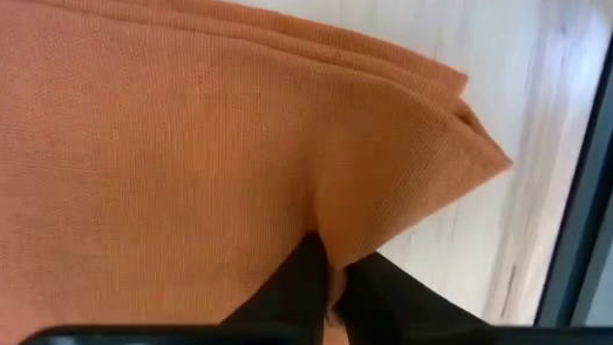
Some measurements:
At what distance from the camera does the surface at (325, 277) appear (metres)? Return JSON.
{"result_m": 0.085}

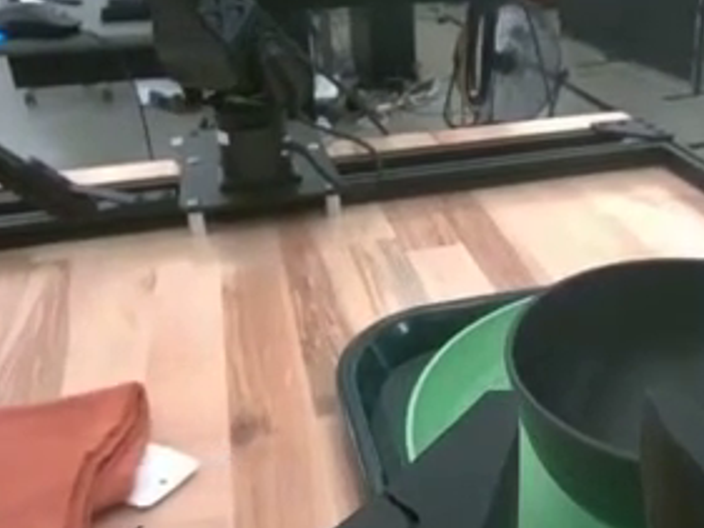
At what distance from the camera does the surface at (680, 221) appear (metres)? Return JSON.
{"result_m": 0.619}

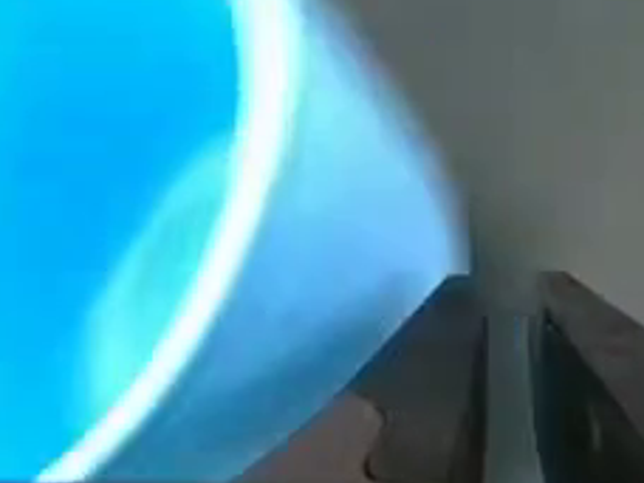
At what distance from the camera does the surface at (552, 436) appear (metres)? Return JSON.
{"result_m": 0.092}

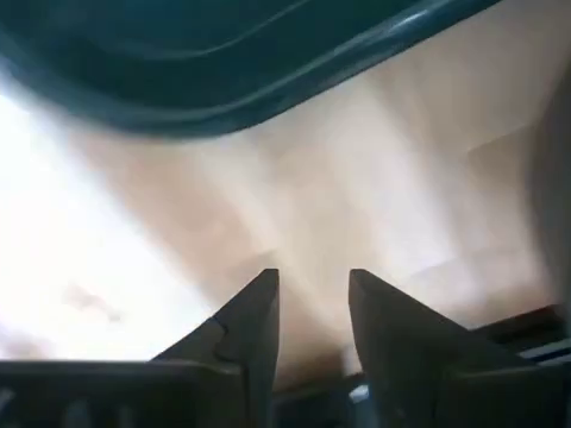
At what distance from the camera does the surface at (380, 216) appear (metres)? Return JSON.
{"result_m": 0.163}

